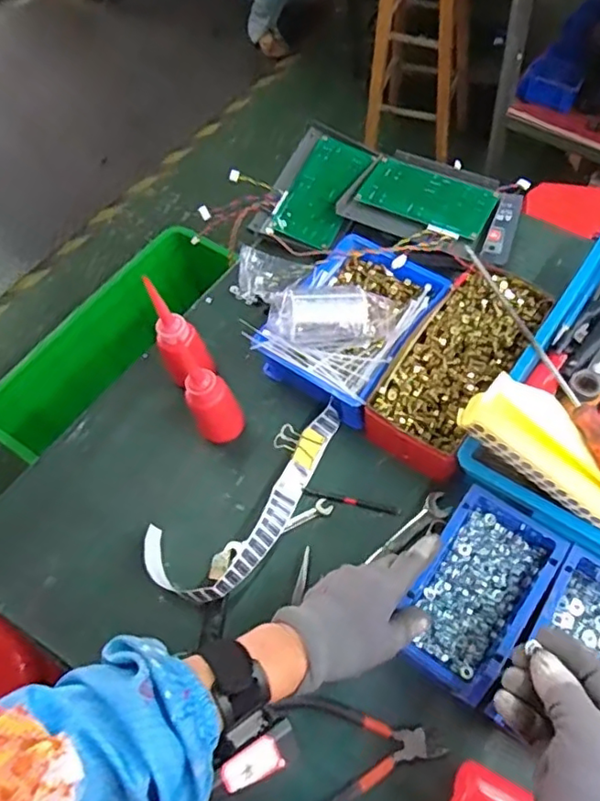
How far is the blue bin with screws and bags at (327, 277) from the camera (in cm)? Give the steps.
Edges: (388, 250), (299, 391)
Actual size: about 18.9 cm
Apparent size = sqrt((388 - 299)^2 + (391 - 250)^2) = 167 px
Focal length: about 570 px
Depth = focal length * actual size / apparent size = 570 * 18.9 / 167 = 64.5 cm
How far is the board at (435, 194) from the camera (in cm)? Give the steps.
Edges: (367, 176), (489, 221)
Actual size: about 16.8 cm
Apparent size = sqrt((489 - 367)^2 + (221 - 176)^2) = 130 px
Depth = focal length * actual size / apparent size = 570 * 16.8 / 130 = 73.7 cm
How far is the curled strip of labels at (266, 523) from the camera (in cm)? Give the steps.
Edges: (143, 560), (340, 426)
Actual size: about 24.7 cm
Apparent size = sqrt((340 - 143)^2 + (560 - 426)^2) = 238 px
Depth = focal length * actual size / apparent size = 570 * 24.7 / 238 = 59.2 cm
